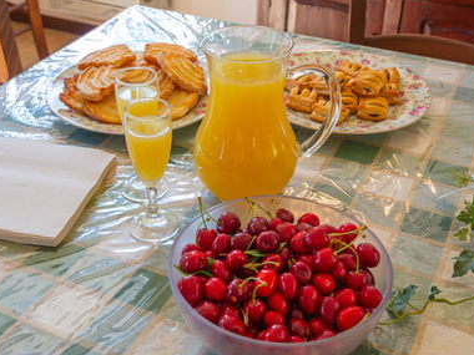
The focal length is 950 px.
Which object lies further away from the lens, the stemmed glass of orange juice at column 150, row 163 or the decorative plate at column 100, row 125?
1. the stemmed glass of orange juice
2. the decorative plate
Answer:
2.
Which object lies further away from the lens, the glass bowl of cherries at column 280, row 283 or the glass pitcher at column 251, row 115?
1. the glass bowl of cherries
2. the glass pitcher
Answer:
2.
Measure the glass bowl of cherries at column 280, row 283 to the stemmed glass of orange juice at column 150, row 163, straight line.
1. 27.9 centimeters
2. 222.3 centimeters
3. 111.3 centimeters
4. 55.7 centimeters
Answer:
1.
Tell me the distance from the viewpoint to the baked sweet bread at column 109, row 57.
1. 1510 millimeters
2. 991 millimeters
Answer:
1.
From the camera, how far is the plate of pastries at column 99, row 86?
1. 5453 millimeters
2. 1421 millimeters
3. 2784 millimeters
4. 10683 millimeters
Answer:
2.
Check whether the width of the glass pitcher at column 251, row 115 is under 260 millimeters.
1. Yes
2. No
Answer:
1.
